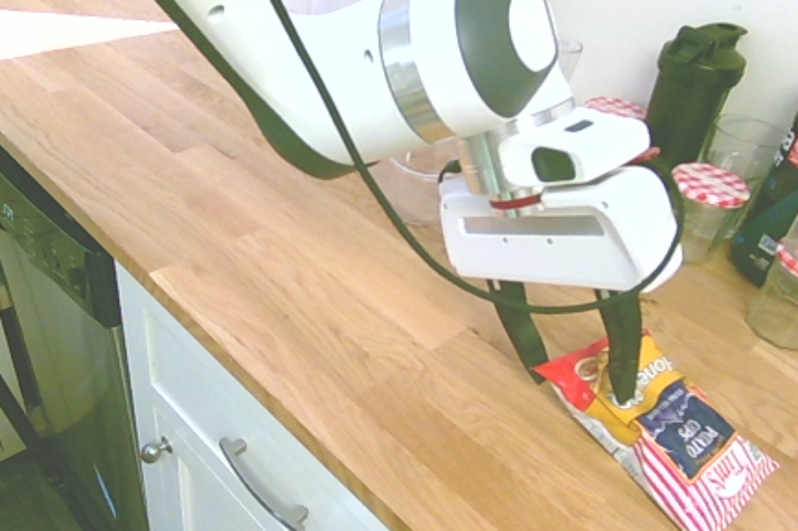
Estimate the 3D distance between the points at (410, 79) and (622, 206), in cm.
15.2
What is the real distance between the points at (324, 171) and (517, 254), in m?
0.165
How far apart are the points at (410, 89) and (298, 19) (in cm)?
9.7
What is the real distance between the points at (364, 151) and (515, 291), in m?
0.202
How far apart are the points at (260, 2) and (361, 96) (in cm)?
7.6
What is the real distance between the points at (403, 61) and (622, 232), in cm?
17.1
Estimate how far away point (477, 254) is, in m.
0.574
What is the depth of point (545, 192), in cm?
47.0
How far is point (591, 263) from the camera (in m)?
0.477
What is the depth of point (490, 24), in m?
0.370
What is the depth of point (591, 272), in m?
0.480
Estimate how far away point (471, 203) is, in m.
0.553
